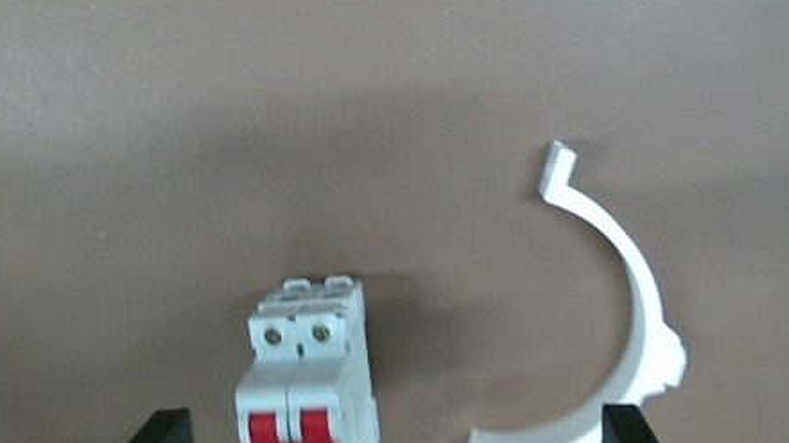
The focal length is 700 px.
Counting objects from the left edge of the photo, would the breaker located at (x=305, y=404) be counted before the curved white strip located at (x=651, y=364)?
Yes
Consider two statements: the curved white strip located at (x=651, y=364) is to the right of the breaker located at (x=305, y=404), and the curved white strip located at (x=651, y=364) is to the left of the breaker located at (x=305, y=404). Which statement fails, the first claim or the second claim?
The second claim
